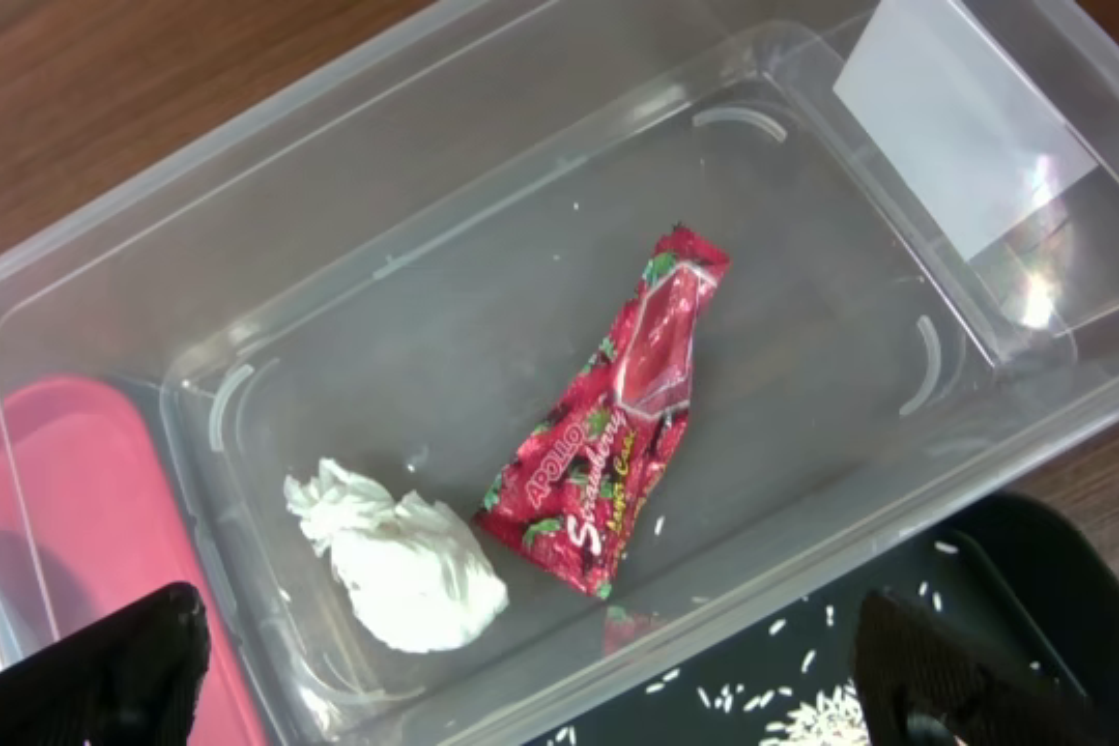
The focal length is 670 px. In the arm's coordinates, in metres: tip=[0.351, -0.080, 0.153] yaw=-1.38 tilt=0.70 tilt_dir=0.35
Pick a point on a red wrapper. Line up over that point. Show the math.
Red wrapper: pixel (564, 500)
Where the gripper would land: (585, 579)
Gap right in the image: about -0.007 m
Gap up in the image: about 0.028 m
Image right, in the arm's axes = (cos(yaw), sin(yaw)) = (cos(-1.38), sin(-1.38)) = (0.190, -0.982)
Image up, in the arm's axes = (-sin(yaw), cos(yaw)) = (0.982, 0.190)
Move = gap right * image right + gap up * image up = -0.007 * (0.190, -0.982) + 0.028 * (0.982, 0.190) = (0.026, 0.012) m
Goal = tip + move = (0.351, -0.080) + (0.026, 0.012) = (0.377, -0.068) m
Length of the move = sqrt(0.026^2 + 0.012^2) = 0.029 m
Lined up already (within 0.02 m)? 0.029 >= 0.02, so no
